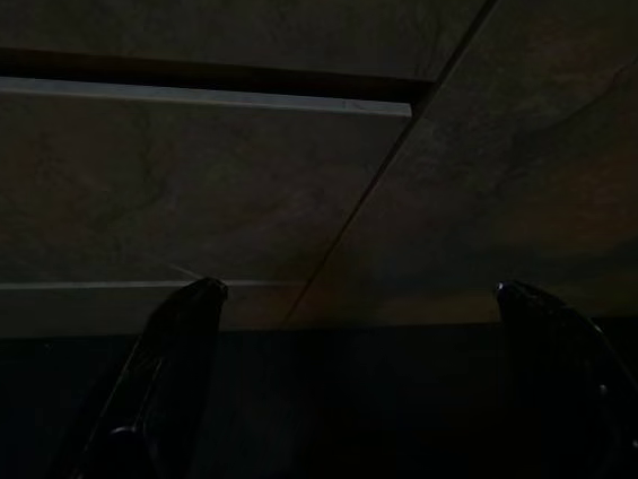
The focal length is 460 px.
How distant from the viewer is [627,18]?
0.533ft

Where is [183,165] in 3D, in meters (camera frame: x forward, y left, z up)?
(0.223, 0.065, 0.036)

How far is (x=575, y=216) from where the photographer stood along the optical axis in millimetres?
338

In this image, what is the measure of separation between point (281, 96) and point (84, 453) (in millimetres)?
156

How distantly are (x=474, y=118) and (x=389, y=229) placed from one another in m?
0.131

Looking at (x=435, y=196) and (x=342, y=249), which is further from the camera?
(x=342, y=249)

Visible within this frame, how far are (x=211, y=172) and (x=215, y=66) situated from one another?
6.8 centimetres

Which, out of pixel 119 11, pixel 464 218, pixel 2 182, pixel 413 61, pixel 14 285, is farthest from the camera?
pixel 14 285

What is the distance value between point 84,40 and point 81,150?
6.2cm

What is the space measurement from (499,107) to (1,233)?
296 mm

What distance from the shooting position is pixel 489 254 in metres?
0.412

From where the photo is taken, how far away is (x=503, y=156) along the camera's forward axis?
25.0 cm

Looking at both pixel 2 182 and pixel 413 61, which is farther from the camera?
pixel 2 182

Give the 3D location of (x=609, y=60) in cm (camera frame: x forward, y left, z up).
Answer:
(18.2, -11.7, 7.2)

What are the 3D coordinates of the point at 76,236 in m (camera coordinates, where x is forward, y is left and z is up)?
(0.299, 0.157, 0.002)

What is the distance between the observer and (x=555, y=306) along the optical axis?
87 millimetres

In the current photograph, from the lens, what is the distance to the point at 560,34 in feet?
0.548

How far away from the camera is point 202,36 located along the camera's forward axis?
15.9 centimetres

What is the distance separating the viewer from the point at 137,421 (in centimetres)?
6.6

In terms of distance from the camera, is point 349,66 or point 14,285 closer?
point 349,66

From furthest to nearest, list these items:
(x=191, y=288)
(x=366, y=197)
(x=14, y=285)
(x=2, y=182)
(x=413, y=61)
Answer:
(x=14, y=285), (x=366, y=197), (x=2, y=182), (x=413, y=61), (x=191, y=288)

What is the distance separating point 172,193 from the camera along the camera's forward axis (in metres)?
0.250

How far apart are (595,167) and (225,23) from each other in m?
0.229
